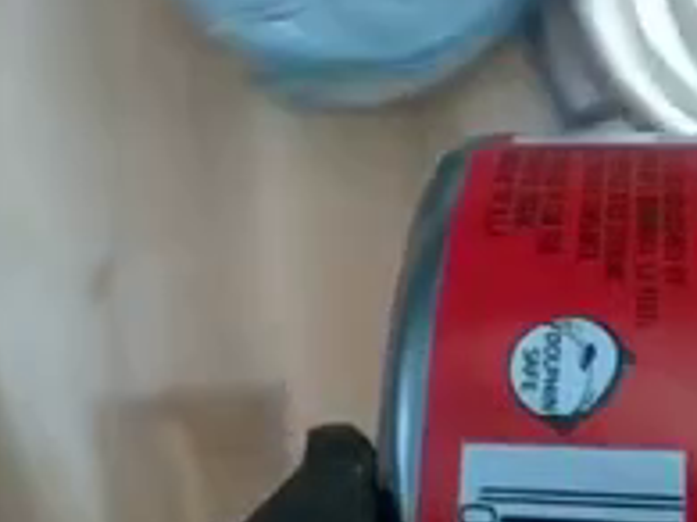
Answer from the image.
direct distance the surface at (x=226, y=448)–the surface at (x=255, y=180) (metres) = 0.055
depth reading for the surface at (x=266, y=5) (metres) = 0.213
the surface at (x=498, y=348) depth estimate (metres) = 0.089
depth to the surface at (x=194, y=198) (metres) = 0.241
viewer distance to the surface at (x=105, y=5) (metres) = 0.242
